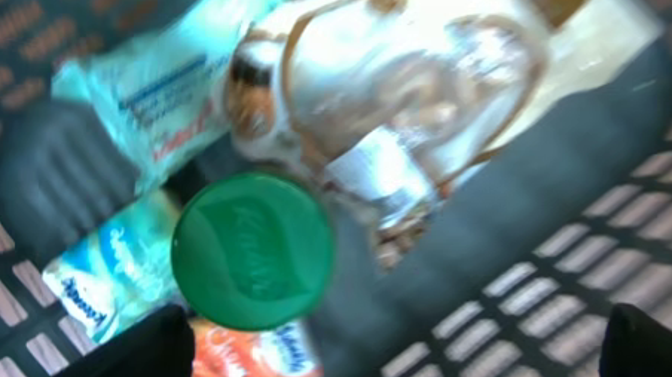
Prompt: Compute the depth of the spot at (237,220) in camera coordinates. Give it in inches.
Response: ~7.9 inches

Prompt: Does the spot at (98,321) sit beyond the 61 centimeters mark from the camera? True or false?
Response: False

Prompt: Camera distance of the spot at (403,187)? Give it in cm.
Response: ~25.1 centimeters

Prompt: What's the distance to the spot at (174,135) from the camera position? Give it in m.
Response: ~0.250 meters

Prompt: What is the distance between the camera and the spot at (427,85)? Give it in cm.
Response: ~25.3 centimeters

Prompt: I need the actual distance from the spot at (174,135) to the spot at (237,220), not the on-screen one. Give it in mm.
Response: ~75 millimeters

